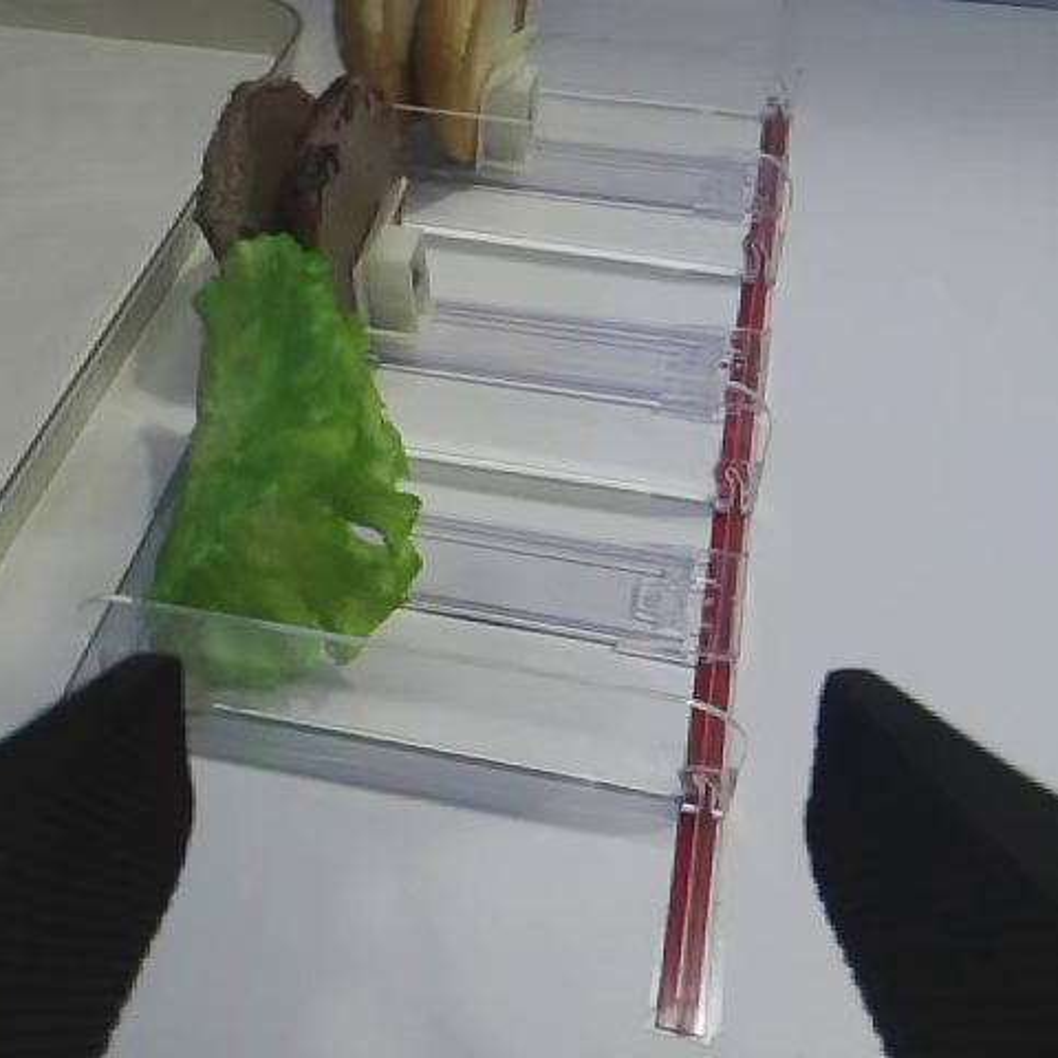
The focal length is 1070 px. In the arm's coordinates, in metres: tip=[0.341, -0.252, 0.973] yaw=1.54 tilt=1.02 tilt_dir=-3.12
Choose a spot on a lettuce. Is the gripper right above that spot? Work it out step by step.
Lettuce: pixel (289, 452)
Spot straight below the gripper: (562, 1033)
Offset right in the image ≈ -0.065 m
Offset up in the image ≈ 0.123 m
Image right, in the arm's axes = (cos(yaw), sin(yaw)) = (cos(1.54), sin(1.54)) = (0.031, 1.000)
Image up, in the arm's axes = (-sin(yaw), cos(yaw)) = (-1.000, 0.031)
Move = offset right × image right + offset up × image up = -0.065 × (0.031, 1.000) + 0.123 × (-1.000, 0.031) = (-0.125, -0.061) m
New position = tip + move = (0.341, -0.252) + (-0.125, -0.061) = (0.216, -0.313) m
Length of the move = √((-0.125)² + (-0.061)²) = 0.139 m
Lined up (within 0.02 m)? 0.139 ≥ 0.02, so no
